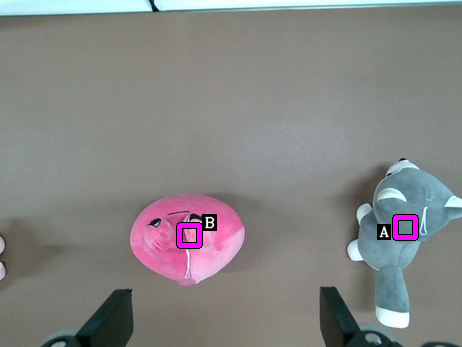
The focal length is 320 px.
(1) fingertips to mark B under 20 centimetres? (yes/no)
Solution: no
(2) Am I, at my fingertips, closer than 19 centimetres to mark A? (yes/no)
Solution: no
